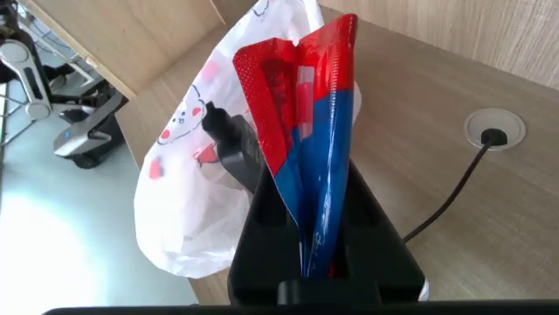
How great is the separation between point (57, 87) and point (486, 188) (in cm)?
272.6

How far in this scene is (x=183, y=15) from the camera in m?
0.615

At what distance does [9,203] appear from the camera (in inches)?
70.03

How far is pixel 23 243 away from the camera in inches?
60.76

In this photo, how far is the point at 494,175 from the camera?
291 millimetres

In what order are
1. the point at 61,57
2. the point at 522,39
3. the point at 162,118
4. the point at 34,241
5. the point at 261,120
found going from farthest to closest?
the point at 61,57 > the point at 34,241 > the point at 162,118 > the point at 522,39 > the point at 261,120

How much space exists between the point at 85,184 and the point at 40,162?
57.9 cm

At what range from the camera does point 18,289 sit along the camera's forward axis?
4.558ft

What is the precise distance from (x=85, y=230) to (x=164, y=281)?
61.2 centimetres

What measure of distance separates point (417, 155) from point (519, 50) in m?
0.148

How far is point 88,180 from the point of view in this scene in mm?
1639

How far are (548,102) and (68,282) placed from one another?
5.736ft

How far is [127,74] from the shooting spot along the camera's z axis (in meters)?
0.637

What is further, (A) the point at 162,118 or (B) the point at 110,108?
(B) the point at 110,108

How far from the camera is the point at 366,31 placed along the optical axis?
1.533 feet

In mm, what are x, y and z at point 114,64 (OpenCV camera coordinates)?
(-356, -201, 611)

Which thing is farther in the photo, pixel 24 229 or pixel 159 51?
pixel 24 229

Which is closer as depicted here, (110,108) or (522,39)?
(522,39)

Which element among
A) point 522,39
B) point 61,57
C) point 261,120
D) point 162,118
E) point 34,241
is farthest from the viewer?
point 61,57

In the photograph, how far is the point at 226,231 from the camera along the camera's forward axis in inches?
12.93

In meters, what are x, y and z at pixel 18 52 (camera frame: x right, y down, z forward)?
(-1.155, -0.465, 1.249)

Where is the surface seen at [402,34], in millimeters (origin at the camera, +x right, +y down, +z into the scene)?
(187, -186, 430)

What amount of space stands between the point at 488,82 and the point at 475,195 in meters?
0.149
